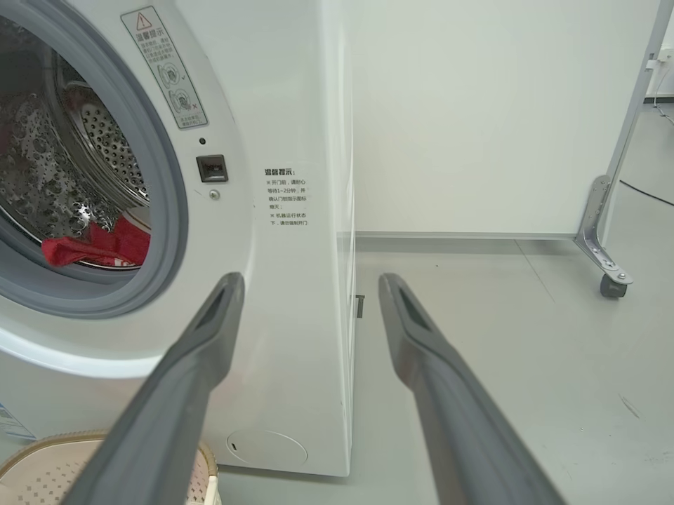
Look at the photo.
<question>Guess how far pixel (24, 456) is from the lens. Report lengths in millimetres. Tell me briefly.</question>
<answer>In camera coordinates, pixel (24, 456) has a depth of 356 millimetres.</answer>
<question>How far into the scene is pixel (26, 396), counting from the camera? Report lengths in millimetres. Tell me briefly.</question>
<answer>In this image, the depth of pixel (26, 396) is roughly 409 millimetres.</answer>
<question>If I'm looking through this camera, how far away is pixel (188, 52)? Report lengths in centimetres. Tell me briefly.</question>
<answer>Pixel (188, 52) lies at roughly 21.9 centimetres from the camera.</answer>
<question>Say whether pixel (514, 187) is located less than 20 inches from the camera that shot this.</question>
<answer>Nope.</answer>
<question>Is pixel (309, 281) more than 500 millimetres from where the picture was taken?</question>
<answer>Nope.</answer>
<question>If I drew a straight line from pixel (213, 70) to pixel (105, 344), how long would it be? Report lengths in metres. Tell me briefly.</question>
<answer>Measured point to point, pixel (213, 70) and pixel (105, 344) are 0.331 metres apart.</answer>
